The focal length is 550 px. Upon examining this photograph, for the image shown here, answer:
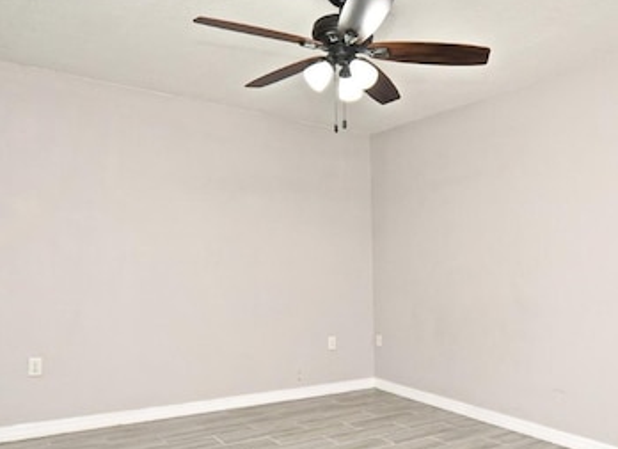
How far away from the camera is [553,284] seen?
354cm

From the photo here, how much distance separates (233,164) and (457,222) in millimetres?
1941

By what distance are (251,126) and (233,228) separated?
888mm

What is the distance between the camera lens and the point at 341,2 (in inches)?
107

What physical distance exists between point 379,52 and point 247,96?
7.13 ft

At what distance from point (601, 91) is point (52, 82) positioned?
3.70m

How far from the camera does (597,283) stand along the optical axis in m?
3.24

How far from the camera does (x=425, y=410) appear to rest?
4.36 metres

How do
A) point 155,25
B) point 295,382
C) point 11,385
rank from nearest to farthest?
point 155,25
point 11,385
point 295,382

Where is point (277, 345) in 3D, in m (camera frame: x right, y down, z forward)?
(-0.25, 1.08, 4.92)

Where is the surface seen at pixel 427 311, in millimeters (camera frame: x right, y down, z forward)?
(1050, 770, 4717)

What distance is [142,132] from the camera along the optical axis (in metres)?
4.54

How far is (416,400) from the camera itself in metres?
4.71

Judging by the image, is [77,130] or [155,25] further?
[77,130]

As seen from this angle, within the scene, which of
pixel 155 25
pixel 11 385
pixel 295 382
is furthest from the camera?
pixel 295 382

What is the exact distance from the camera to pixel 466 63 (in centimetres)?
250

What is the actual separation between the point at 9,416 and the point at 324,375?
2.41 m

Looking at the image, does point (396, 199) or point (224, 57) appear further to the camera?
point (396, 199)

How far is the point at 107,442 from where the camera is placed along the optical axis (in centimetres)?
383

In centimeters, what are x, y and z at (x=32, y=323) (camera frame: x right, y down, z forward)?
(-186, 71, 410)

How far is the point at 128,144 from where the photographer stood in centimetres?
449

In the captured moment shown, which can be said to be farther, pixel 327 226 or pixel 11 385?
pixel 327 226

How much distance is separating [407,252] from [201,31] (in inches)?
102
